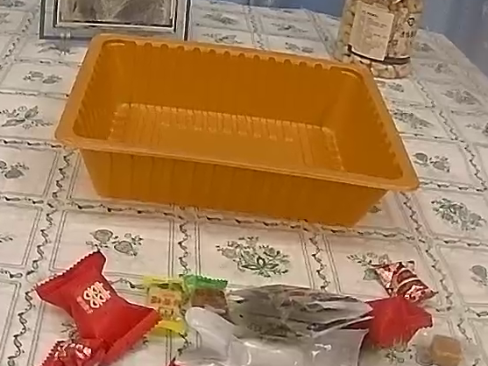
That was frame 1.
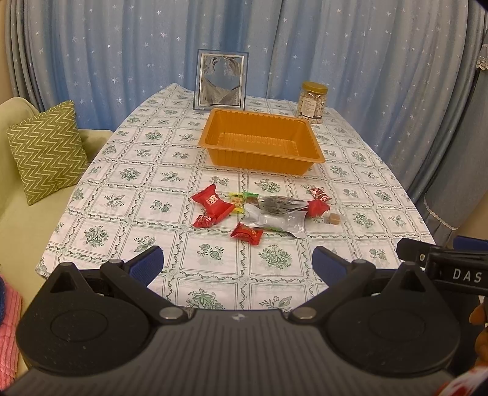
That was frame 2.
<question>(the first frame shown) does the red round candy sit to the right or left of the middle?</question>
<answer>right</answer>
